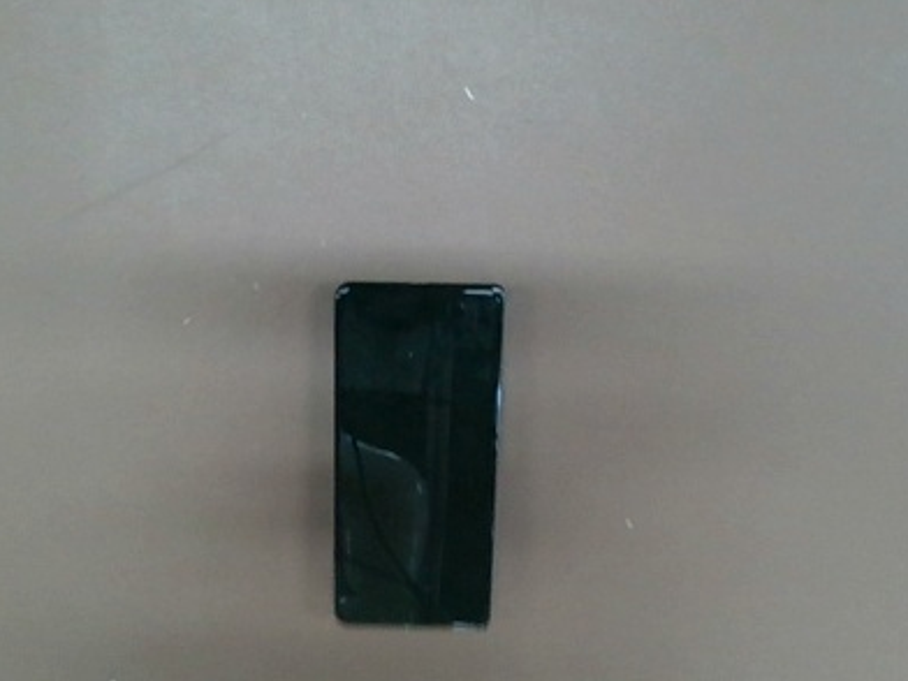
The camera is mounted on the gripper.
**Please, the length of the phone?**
The span of the phone along its longest direction is 6.0 inches.

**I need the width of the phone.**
The real width of the phone is roughly 2.7 inches.

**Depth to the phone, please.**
The phone has a depth from the camera of 14.7 inches.

